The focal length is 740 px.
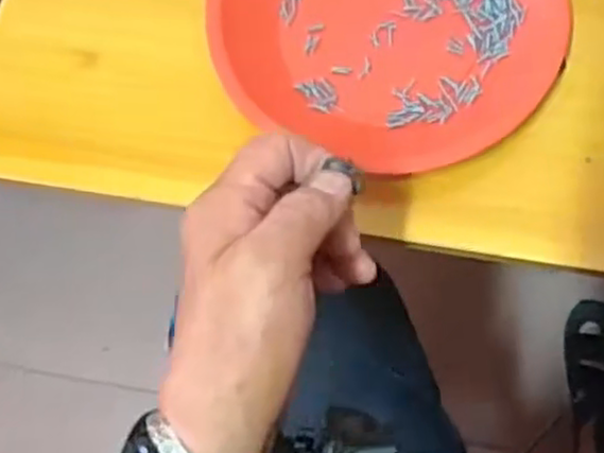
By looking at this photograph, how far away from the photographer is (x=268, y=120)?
39.2 centimetres

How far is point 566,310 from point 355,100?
53.4cm

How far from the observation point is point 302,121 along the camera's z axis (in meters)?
0.398

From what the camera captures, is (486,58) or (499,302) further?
(499,302)

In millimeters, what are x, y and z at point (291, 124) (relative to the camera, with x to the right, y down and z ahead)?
(-5, -55, 396)

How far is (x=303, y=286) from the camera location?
26.6cm

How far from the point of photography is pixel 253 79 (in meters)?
0.402

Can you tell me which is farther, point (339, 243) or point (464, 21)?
point (464, 21)

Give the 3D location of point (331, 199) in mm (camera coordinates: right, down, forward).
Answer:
(12, -10, 283)

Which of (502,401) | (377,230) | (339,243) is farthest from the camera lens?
(502,401)

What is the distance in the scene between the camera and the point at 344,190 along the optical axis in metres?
0.289

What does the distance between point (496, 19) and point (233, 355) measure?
0.832 ft

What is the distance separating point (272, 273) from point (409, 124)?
16.9 centimetres

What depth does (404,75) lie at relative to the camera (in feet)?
1.332

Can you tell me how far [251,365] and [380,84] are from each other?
20.2cm

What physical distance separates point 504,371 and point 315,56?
1.718 ft

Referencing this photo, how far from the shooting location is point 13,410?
3.035ft

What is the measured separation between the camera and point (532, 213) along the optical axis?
38.7 centimetres

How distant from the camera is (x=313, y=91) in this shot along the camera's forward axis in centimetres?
40.8

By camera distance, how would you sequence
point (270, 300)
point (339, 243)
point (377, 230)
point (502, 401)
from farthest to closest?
point (502, 401)
point (377, 230)
point (339, 243)
point (270, 300)

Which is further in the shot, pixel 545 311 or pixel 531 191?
pixel 545 311

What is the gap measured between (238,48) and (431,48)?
10.8 cm

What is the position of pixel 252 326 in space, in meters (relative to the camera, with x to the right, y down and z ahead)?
(-0.016, 0.033, 0.257)
